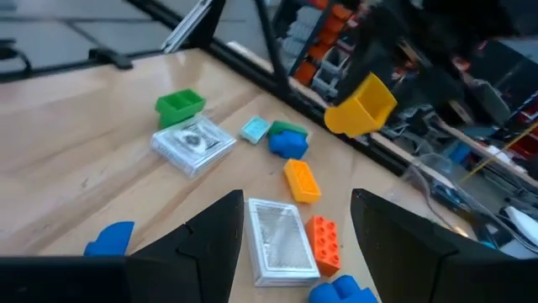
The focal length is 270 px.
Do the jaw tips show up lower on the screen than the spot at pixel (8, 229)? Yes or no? no
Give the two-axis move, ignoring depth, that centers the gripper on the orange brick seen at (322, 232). 4.9 cm to the right, then 14.1 cm down
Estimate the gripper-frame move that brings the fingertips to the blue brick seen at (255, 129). 3.6 cm to the left, then 6.3 cm down, then 33.0 cm forward
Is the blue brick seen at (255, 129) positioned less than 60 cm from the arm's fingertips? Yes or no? yes
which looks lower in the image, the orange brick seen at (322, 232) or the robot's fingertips the orange brick seen at (322, 232)
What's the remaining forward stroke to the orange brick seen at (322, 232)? 16.5 cm
